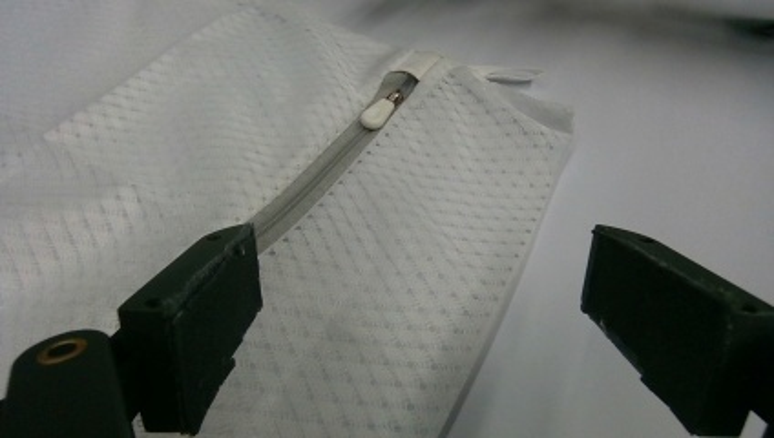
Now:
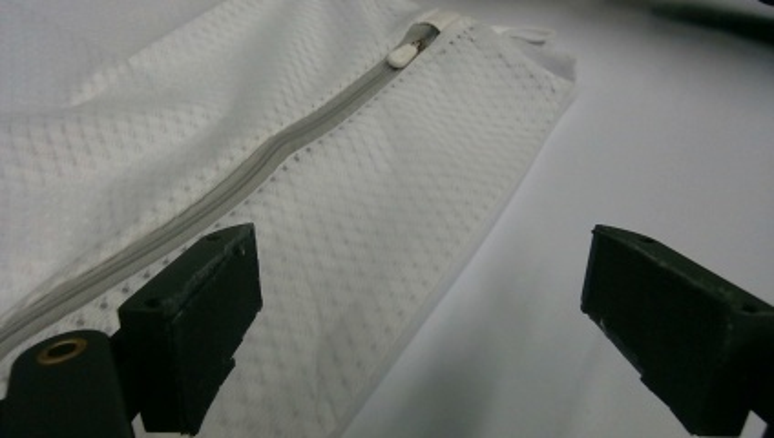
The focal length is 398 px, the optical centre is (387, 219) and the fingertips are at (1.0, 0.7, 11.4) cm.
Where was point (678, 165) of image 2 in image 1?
[681, 195]
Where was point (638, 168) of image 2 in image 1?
[643, 206]
